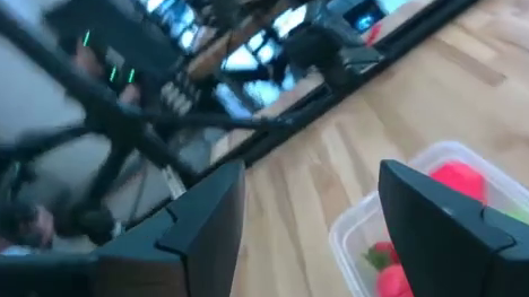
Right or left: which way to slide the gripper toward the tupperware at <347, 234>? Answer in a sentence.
For the tupperware at <347, 234>, it's right.

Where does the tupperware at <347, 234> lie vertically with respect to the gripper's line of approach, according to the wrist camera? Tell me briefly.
Should be 0.205 meters down.

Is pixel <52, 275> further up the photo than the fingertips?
No.

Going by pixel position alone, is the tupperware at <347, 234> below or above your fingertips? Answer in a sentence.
The tupperware at <347, 234> appears below the fingertips in the frame.

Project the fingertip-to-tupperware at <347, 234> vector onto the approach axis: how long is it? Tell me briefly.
Close to 0.227 meters.

